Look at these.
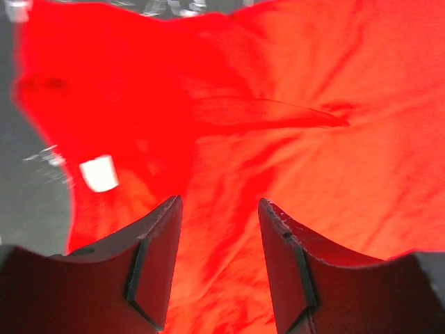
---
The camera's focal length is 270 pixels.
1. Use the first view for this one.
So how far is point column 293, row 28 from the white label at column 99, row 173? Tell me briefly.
Best guess: 20.3 cm.
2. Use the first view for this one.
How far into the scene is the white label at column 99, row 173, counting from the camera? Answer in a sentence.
I'd estimate 22.0 cm.
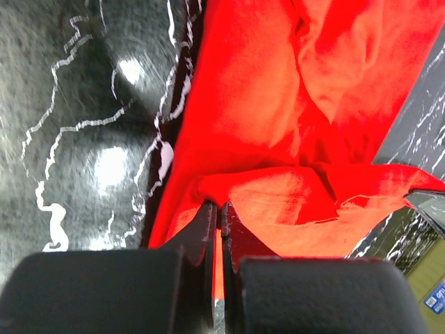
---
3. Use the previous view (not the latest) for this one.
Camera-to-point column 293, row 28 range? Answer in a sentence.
I'd say 23.1 cm.
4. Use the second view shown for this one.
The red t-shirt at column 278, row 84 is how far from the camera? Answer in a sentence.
I'd estimate 17.9 cm.
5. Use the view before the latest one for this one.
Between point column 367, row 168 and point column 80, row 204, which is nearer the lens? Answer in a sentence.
I'd say point column 80, row 204.
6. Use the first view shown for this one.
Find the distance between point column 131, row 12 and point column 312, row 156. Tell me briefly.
Looks like 19.5 cm.
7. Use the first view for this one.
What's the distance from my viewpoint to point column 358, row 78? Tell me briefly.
About 25.4 cm.
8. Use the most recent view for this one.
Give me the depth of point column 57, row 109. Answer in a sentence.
It's about 13.2 cm away.
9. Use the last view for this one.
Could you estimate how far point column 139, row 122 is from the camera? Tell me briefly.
Roughly 15.4 cm from the viewpoint.
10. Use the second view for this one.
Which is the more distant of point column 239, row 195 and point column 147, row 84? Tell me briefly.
Probably point column 239, row 195.
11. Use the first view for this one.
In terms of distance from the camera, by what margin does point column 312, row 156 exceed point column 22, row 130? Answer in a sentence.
The gap is 5.8 cm.
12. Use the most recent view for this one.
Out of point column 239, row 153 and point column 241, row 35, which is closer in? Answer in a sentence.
The closer one is point column 241, row 35.
